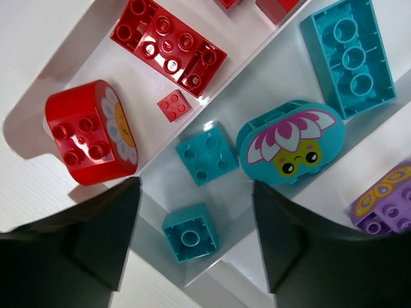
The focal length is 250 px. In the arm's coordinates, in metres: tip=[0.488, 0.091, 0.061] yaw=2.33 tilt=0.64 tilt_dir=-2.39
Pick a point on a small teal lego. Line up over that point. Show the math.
Small teal lego: at (189, 232)
Where the gripper would land: (196, 172)
Error right in the image: about -0.005 m
Error up in the image: about -0.045 m
Image right, in the arm's axes = (cos(yaw), sin(yaw)) = (cos(2.33), sin(2.33)) = (-0.688, 0.725)
Image up, in the arm's axes = (-sin(yaw), cos(yaw)) = (-0.725, -0.688)
Move = error right * image right + error up * image up = -0.005 * (-0.688, 0.725) + (-0.045) * (-0.725, -0.688) = (0.036, 0.027) m
Target = tip + move = (0.488, 0.091) + (0.036, 0.027) = (0.524, 0.118) m
Distance to move = sqrt(0.036^2 + 0.027^2) = 0.045 m
Already lined up (within 0.02 m)? 0.045 >= 0.02, so no
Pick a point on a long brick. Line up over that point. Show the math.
Long brick: at (347, 56)
Where the gripper would land: (196, 172)
Error right in the image: about 0.089 m
Error up in the image: about 0.073 m
Image right, in the arm's axes = (cos(yaw), sin(yaw)) = (cos(2.33), sin(2.33)) = (-0.688, 0.725)
Image up, in the arm's axes = (-sin(yaw), cos(yaw)) = (-0.725, -0.688)
Move = error right * image right + error up * image up = 0.089 * (-0.688, 0.725) + 0.073 * (-0.725, -0.688) = (-0.114, 0.014) m
Target = tip + move = (0.488, 0.091) + (-0.114, 0.014) = (0.374, 0.105) m
Distance to move = sqrt((-0.114)^2 + 0.014^2) = 0.115 m
Already lined up (within 0.02 m)? 0.115 >= 0.02, so no
